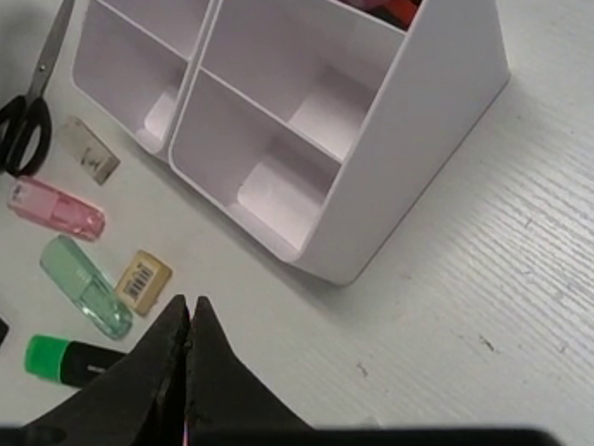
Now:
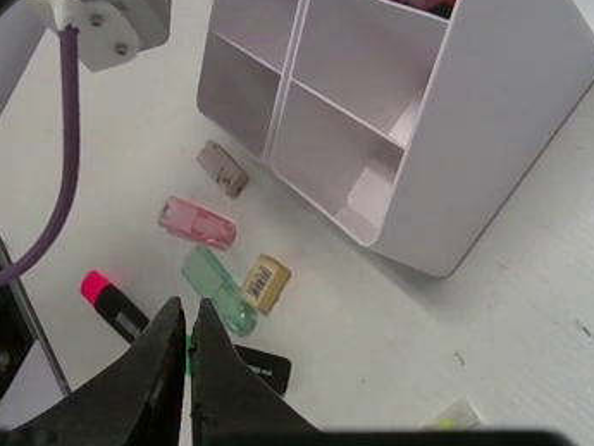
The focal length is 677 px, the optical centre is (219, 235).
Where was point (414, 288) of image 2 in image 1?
[312, 295]
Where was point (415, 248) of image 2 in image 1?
[330, 261]
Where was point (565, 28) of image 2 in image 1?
[489, 45]
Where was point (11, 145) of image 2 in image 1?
out of view
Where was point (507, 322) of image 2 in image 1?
[411, 334]
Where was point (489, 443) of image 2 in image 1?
on the gripper
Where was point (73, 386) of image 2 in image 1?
out of view
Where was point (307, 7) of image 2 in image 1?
out of view
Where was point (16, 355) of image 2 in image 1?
out of view
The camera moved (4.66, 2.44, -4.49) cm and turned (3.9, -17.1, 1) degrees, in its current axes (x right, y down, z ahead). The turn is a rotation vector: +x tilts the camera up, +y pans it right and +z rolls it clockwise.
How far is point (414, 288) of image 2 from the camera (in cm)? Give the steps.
Match in image 1: (312, 295)
Lens distortion: small
Corrected for the turn = (312, 295) rotated by (-3.9, 17.1, -1) degrees = (537, 346)
Parallax in x = 537 - 414 = 123 px
Pixels from centre = 537 - 219 = 318 px
Depth = (focal length * move right - pixels from centre * move ahead) / parallax = (677 * 4.66 - 318 * (-4.49)) / 123 = (3154.82 - (-1427.82)) / 123 = 4582.64 / 123 = 37.3 cm
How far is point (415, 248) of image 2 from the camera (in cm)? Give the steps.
Match in image 1: (330, 261)
Lens distortion: small
Corrected for the turn = (330, 261) rotated by (-3.9, 17.1, -1) degrees = (557, 309)
Parallax in x = 557 - 415 = 142 px
Pixels from centre = 557 - 219 = 338 px
Depth = (focal length * move right - pixels from centre * move ahead) / parallax = (677 * 4.66 - 338 * (-4.49)) / 142 = (3154.82 - (-1517.62)) / 142 = 4672.44 / 142 = 32.9 cm
